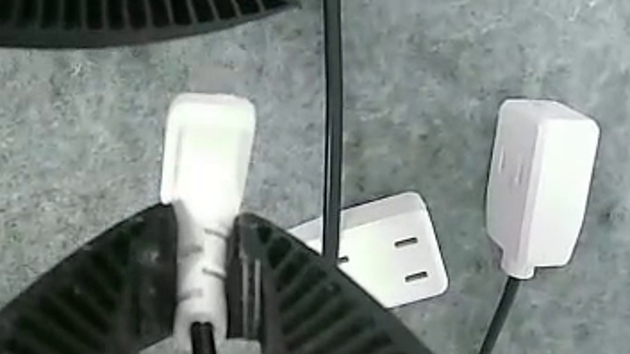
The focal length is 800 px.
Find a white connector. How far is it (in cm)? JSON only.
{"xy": [209, 133], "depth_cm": 13.5}
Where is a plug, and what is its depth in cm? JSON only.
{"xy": [543, 160], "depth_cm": 24.5}
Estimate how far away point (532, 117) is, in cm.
24.9
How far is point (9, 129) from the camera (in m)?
0.25
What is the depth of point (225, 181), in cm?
13.5
